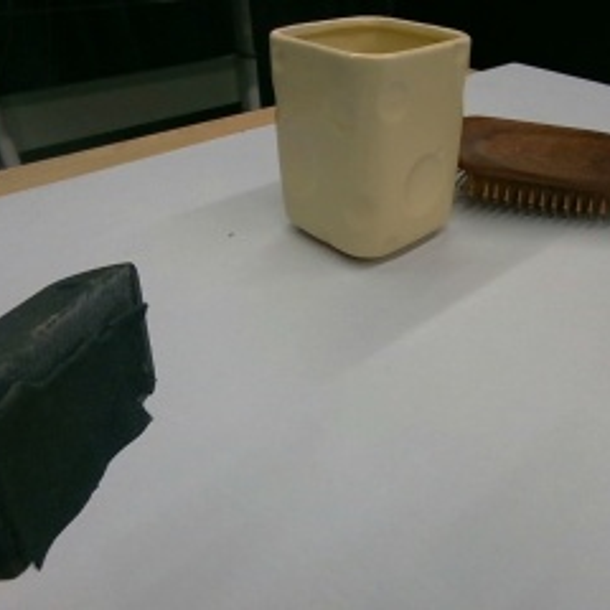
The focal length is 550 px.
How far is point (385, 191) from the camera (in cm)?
27.7
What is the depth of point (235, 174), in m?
0.40
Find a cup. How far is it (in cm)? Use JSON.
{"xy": [367, 69], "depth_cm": 24.0}
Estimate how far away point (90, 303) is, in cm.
7.5
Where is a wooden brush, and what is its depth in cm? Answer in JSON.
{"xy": [540, 169], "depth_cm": 33.7}
